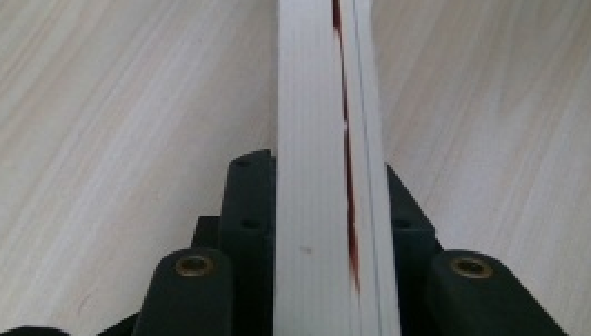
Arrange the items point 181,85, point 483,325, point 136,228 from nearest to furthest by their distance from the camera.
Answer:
point 483,325 < point 136,228 < point 181,85

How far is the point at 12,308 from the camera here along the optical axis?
0.598ft

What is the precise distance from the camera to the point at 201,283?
6.9cm

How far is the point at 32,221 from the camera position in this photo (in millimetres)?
194

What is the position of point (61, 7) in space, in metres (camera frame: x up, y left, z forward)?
(0.078, 0.114, 0.228)

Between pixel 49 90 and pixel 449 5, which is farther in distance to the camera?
pixel 449 5

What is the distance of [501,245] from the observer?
198mm

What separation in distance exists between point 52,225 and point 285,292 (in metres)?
0.16

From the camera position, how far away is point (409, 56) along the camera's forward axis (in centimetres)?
22.4

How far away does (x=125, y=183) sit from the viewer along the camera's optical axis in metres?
0.20

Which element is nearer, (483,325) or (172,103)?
(483,325)

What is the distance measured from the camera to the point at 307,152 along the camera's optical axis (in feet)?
0.28

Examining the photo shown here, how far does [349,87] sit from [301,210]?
0.03 meters

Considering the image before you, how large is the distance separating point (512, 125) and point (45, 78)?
21.0cm

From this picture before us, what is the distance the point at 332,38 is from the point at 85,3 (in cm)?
18.0

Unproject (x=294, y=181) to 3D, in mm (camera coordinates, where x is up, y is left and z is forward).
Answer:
(-2, 0, 82)

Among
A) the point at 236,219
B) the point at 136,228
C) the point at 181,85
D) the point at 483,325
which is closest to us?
the point at 483,325

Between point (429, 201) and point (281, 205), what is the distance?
0.14 m

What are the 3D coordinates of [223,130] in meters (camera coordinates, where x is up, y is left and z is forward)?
(0.016, 0.032, 0.210)

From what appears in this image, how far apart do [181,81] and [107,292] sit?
0.316 feet

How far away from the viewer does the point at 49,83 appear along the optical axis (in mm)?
214

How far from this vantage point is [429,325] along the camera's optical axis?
0.252 ft
